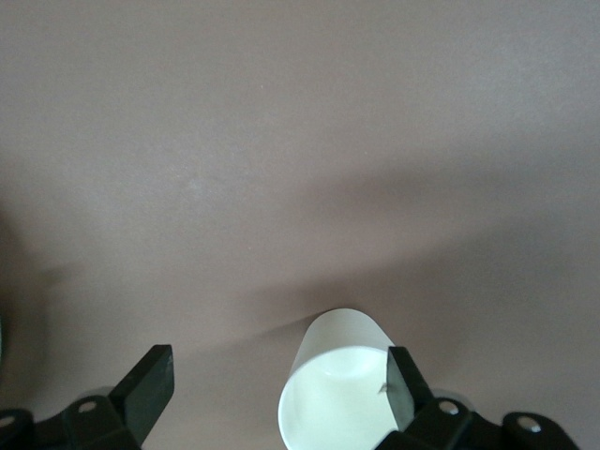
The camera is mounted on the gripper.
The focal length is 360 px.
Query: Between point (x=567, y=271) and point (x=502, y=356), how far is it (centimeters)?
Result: I get 7.4cm.
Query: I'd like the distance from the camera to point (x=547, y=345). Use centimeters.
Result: The camera is 25.6cm from point (x=547, y=345).
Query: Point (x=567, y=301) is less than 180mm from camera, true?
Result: no
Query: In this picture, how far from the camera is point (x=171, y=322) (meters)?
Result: About 0.265m.
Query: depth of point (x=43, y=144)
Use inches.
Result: The camera is 9.9in from point (x=43, y=144).
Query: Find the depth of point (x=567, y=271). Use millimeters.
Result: Its depth is about 249mm.
